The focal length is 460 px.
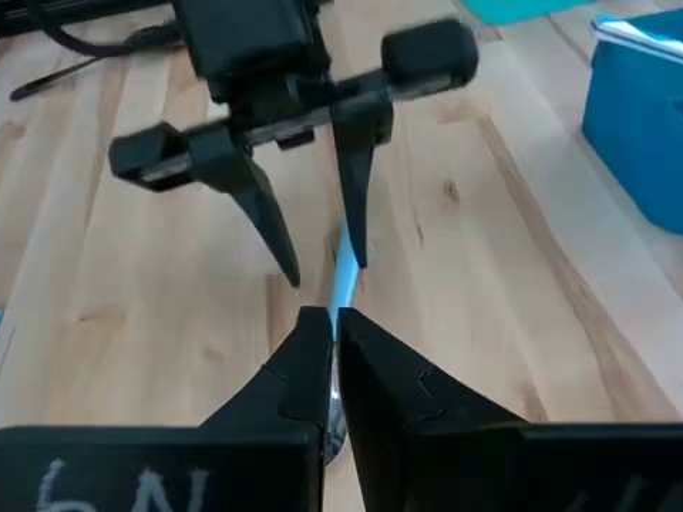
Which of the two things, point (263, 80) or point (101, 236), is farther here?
point (101, 236)

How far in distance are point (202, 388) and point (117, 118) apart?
28.0cm

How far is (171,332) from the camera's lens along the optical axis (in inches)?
10.47

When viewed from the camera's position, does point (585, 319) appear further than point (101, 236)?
No

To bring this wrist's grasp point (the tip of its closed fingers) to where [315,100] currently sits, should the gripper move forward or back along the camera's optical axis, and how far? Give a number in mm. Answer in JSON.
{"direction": "forward", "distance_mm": 114}

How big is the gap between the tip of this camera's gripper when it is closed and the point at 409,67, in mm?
147

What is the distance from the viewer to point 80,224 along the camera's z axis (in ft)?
1.066

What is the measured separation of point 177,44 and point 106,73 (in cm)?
7.8

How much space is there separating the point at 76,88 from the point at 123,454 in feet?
1.671

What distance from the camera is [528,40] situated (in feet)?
1.336

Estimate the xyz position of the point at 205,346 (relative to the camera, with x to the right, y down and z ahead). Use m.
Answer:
(-0.078, 0.052, 0.259)

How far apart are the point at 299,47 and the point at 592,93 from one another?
0.718 feet

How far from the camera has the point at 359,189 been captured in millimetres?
227

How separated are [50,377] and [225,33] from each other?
8.53 inches

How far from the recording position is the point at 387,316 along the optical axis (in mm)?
262

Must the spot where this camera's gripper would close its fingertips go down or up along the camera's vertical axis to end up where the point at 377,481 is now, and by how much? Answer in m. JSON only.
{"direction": "down", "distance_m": 0.018}

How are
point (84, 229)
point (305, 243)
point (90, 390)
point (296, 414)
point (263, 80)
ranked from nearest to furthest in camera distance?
point (296, 414) < point (263, 80) < point (90, 390) < point (305, 243) < point (84, 229)

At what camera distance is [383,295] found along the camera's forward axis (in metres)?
0.271

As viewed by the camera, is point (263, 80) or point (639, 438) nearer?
point (639, 438)

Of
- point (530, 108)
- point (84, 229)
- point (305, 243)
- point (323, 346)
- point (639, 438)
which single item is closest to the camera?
point (639, 438)

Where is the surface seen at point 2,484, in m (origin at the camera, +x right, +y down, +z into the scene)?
(-0.025, 0.017, 0.032)

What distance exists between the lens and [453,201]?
30.8cm

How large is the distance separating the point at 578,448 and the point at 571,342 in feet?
0.768

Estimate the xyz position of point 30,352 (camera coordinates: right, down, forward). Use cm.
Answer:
(-19.0, 5.9, 26.5)

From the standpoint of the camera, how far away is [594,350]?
243mm

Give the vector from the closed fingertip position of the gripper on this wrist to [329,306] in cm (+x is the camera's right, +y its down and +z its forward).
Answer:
(-0.7, 1.1, 15.6)

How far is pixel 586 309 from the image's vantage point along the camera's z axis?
25.6 centimetres
